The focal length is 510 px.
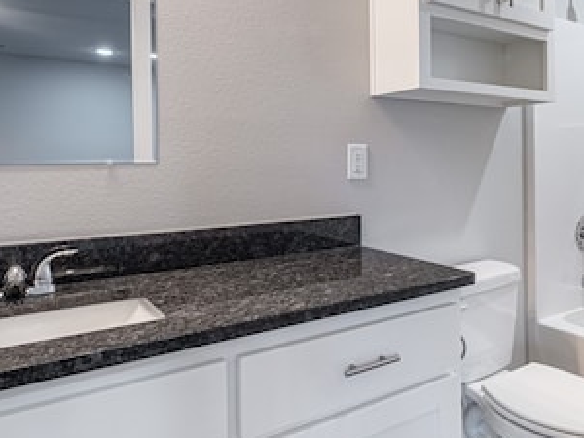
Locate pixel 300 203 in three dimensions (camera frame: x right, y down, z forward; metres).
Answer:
(0.04, -0.05, 1.63)

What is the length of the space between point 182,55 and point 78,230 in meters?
0.51

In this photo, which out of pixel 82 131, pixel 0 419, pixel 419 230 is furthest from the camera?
pixel 419 230

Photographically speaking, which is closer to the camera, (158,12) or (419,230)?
(158,12)

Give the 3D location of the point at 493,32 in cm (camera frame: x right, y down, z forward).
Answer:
(74, -69, 173)

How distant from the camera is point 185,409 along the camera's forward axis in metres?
0.94

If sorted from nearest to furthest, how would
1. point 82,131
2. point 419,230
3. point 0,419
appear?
point 0,419 → point 82,131 → point 419,230

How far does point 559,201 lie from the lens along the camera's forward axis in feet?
7.06

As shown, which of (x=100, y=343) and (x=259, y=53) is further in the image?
(x=259, y=53)

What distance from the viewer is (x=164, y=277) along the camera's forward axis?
139cm

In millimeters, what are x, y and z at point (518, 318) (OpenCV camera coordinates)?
(983, 428, 2107)

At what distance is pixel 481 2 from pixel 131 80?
1.08 m

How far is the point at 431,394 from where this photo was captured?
1.17 m

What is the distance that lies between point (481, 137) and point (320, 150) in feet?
2.43

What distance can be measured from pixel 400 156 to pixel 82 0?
1038 mm

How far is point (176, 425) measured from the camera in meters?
0.94

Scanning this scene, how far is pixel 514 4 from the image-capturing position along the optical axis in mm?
1601

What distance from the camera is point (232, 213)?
5.07 feet

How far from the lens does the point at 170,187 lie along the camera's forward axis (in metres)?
1.47

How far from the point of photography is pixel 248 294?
1142 mm

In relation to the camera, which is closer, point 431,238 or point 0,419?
point 0,419

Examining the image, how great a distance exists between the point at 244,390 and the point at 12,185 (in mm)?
756

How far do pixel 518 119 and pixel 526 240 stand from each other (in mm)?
536
